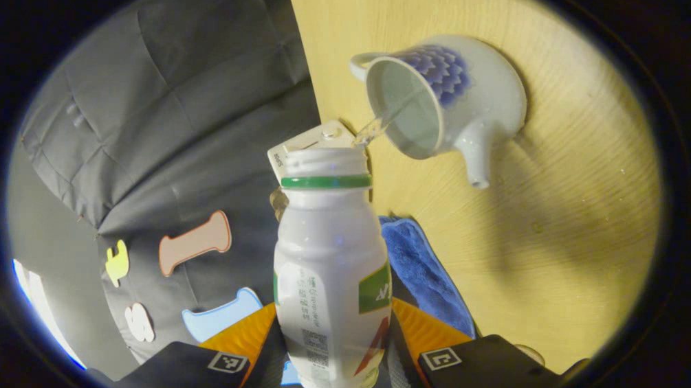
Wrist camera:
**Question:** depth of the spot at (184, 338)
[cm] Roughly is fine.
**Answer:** 36 centimetres

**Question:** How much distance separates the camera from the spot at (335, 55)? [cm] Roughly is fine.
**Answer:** 29 centimetres

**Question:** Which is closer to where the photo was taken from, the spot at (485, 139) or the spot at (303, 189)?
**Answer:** the spot at (303, 189)

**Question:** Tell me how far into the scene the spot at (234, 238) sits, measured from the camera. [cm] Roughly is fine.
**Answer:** 51 centimetres

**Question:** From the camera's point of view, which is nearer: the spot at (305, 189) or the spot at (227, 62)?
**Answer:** the spot at (305, 189)

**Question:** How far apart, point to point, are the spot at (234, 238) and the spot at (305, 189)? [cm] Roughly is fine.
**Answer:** 52 centimetres

